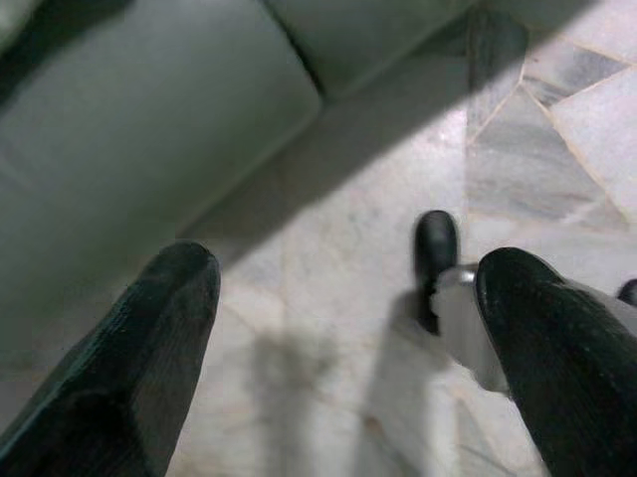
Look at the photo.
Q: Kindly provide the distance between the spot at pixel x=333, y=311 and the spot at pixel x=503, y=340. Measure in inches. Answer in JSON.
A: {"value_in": 23}
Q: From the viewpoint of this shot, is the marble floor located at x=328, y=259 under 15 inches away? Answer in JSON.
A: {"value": false}
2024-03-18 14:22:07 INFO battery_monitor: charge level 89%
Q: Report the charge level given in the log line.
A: 89%
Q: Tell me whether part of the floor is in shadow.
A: Yes, part of the floor is in shadow.
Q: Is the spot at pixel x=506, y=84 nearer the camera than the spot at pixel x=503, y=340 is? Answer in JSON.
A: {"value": false}
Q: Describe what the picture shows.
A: Two dark gripper fingers reach over a pale marble-look floor, with a large grey-green cushioned object at the upper left and a whitish object with black parts at the right.
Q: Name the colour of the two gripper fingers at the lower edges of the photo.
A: The gripper fingers are black.
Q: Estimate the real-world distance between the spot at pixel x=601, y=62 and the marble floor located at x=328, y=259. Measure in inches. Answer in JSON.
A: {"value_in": 20}
